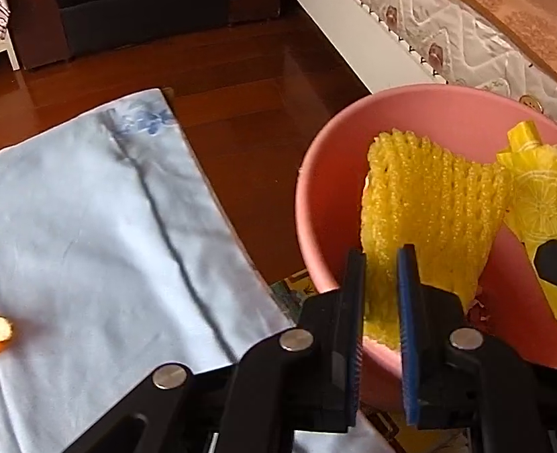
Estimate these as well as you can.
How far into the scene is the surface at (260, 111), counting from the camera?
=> 41 in
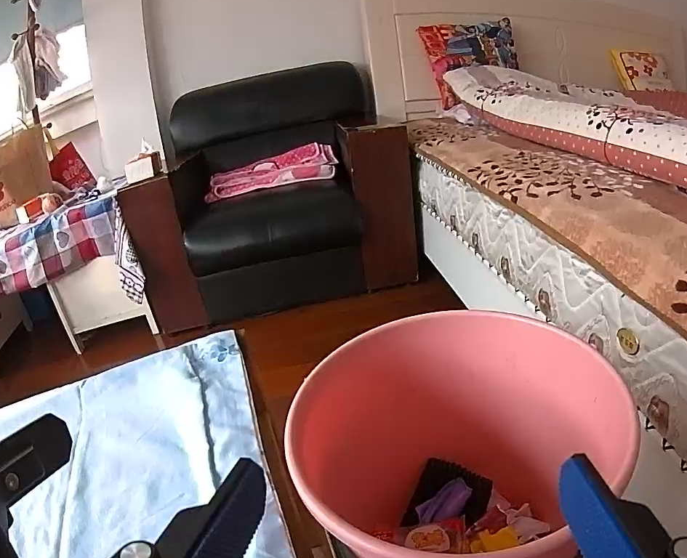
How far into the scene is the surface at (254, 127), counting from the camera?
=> 67 in
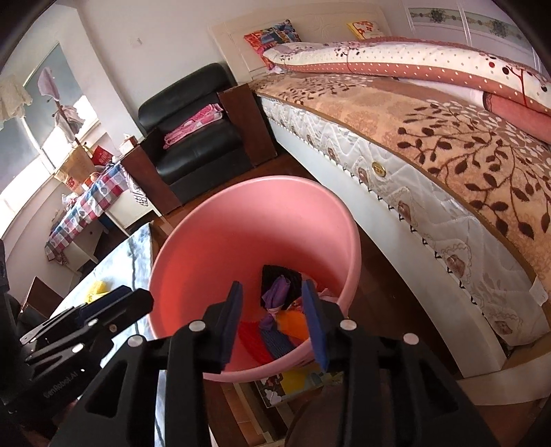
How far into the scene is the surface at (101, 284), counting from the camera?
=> 11 in
